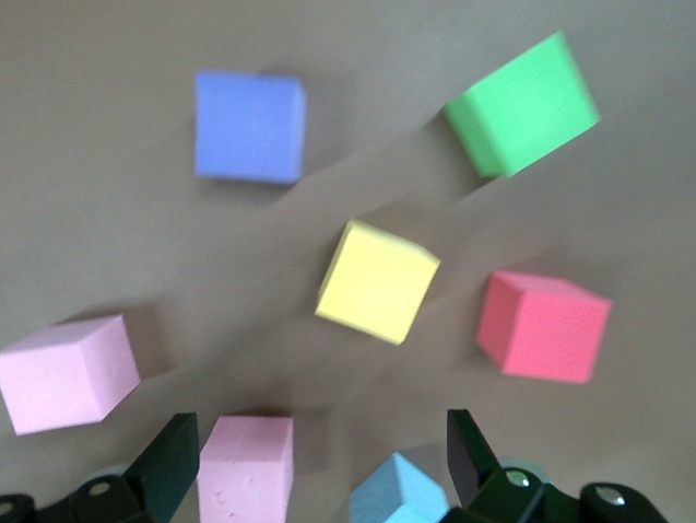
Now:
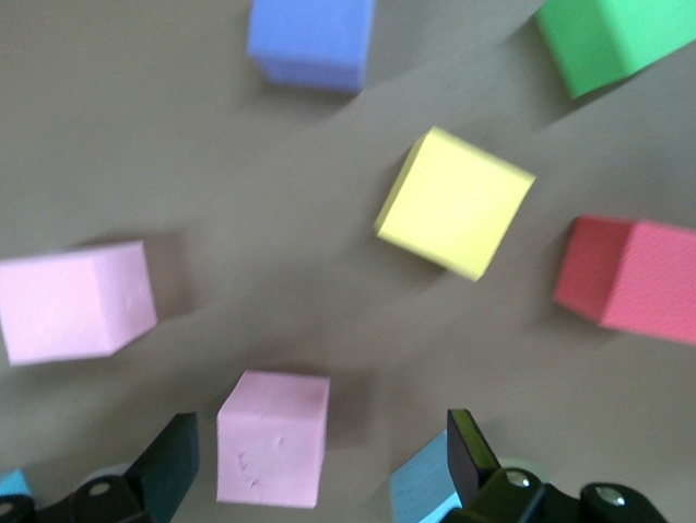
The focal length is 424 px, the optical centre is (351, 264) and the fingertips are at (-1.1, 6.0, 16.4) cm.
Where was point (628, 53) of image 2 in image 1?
[506, 160]
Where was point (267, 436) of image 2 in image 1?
[239, 476]
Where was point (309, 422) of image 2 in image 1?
[273, 463]
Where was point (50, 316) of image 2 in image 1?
[47, 395]
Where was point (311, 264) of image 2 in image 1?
[268, 326]
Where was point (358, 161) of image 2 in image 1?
[301, 238]
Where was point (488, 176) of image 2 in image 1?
[403, 262]
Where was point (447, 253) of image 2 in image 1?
[373, 326]
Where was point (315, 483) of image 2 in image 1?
[282, 512]
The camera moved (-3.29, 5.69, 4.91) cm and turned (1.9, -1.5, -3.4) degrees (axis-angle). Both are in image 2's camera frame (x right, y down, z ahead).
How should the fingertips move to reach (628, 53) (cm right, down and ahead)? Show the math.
In image 1: (506, 160)
Lens distortion: small
Without the rotation = (506, 160) rotated by (-1.9, 1.5, 3.4) degrees = (523, 184)
Shift in y = 184 − 53 = 131 px
Pixels from centre = 184 − 264 = -80 px
Depth = (focal length × move down − pixels from centre × move ahead) / shift = (424 × 5.69 − (-80) × 4.91) / 131 = (2412.56 − (-392.8)) / 131 = 2805.36 / 131 = 21.4 cm
Right of the camera ≈ 14.2 cm
Down from the camera ≈ -10.8 cm
From the fingertips = (right, down, depth) − fingertips = (14.2, -10.8, 21.4) − (-1.1, 6.0, 16.4) = (15.3, -16.8, 5.0) cm
Would closing now pinch that exact spot? no
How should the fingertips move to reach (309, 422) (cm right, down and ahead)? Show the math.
In image 1: (273, 463)
Lens distortion: small
Without the rotation = (273, 463) rotated by (-1.9, 1.5, 3.4) degrees = (271, 475)
Shift in y = 475 − 422 = 53 px
Pixels from centre = 475 − 264 = 211 px
Depth = (focal length × move down − pixels from centre × move ahead) / shift = (424 × 5.69 − 211 × 4.91) / 53 = (2412.56 − 1036.01) / 53 = 1376.55 / 53 = 26.0 cm
Right of the camera = (x − centre x) × depth / focal length = (309 − 351) × 26.0 / 424 = -2.6 cm
Down from the camera = (y − centre y) × depth / focal length = (422 − 264) × 26.0 / 424 = 9.7 cm
From the fingertips = (right, down, depth) − fingertips = (-2.6, 9.7, 26.0) − (-1.1, 6.0, 16.4) = (-1.5, 3.7, 9.6) cm
Would closing now pinch that exact spot? no
